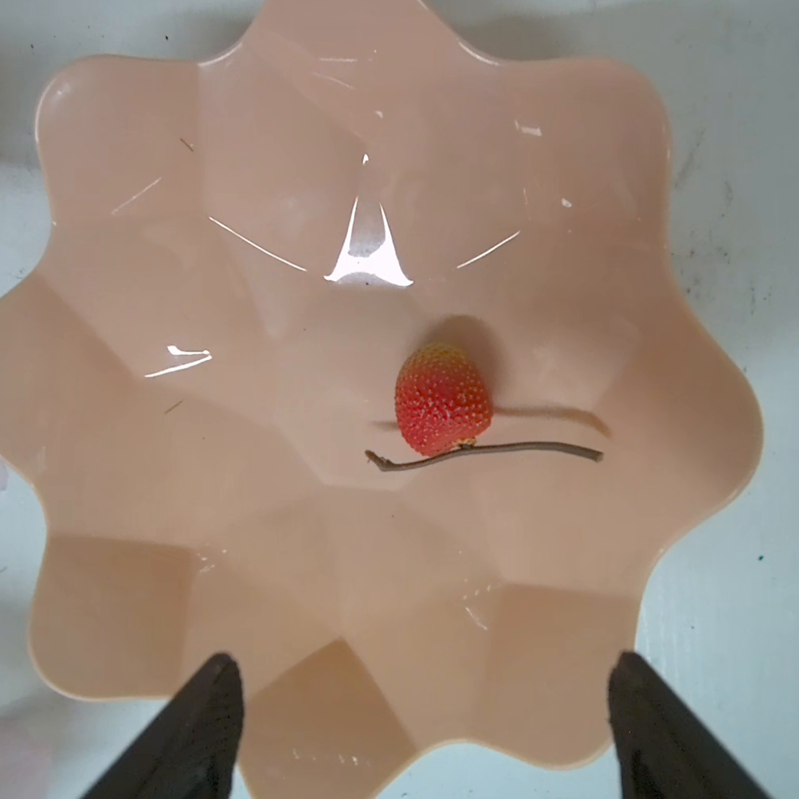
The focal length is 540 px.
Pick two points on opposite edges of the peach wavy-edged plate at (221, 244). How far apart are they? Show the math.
Physical size ≈ 23.1 cm
Edge pixels: (238, 42), (461, 742)
Size in the image = √((461 - 238)² + (742 - 42)²) = 735 px
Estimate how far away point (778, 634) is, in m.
0.219
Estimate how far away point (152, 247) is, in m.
0.210
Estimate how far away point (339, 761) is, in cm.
18.6
